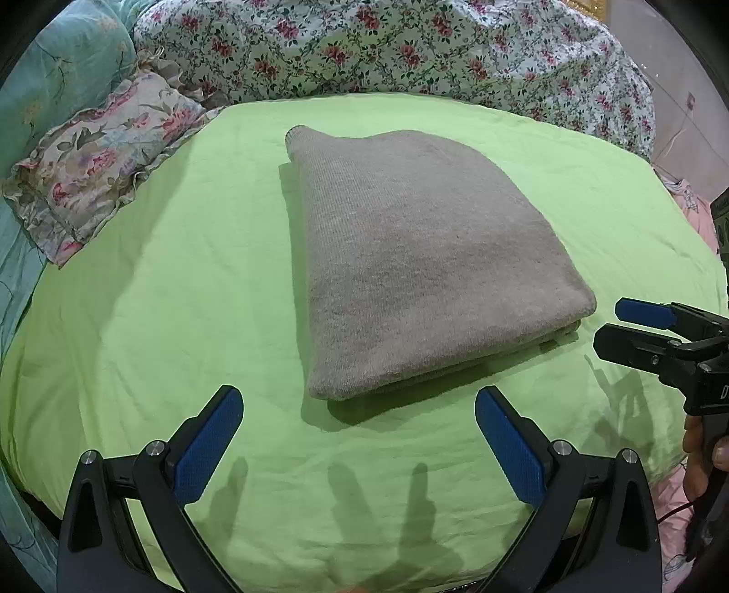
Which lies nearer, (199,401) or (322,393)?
(322,393)

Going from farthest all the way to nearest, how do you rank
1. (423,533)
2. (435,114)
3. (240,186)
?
(435,114) → (240,186) → (423,533)

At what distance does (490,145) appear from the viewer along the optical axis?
369 millimetres

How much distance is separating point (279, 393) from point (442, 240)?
5.83 inches

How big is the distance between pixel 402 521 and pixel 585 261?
0.321 m

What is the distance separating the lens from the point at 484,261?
7.10 inches

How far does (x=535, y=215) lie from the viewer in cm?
21.2

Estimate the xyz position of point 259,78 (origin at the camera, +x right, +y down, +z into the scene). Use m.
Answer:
(-0.195, -0.441, 0.386)

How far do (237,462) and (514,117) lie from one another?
0.709m

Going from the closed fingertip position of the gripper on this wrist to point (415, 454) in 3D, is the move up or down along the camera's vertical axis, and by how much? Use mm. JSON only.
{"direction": "down", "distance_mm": 54}

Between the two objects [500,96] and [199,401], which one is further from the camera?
[500,96]

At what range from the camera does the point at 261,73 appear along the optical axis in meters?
0.376

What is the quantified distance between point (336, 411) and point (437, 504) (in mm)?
86

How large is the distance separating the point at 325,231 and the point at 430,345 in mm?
95

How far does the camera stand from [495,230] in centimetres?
19.3

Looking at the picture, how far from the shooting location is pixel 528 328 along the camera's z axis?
165mm

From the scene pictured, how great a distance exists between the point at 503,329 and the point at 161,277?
30.0 cm

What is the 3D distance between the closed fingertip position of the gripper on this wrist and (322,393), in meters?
0.026

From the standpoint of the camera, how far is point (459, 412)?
16.4 centimetres

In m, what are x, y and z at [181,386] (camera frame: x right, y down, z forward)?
(-0.131, 0.059, 0.169)

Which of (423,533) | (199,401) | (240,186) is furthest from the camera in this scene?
(240,186)

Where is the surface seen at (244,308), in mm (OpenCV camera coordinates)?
(-91, 2, 209)

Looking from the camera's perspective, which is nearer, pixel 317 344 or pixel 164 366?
pixel 317 344

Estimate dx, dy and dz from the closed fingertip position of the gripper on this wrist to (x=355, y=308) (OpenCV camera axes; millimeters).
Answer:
(-3, -33, 25)

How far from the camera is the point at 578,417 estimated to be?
15.4 cm

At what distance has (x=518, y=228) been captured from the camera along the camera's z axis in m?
0.201

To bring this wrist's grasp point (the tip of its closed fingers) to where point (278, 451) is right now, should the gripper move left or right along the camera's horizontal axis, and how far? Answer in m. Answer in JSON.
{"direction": "left", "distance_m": 0.050}
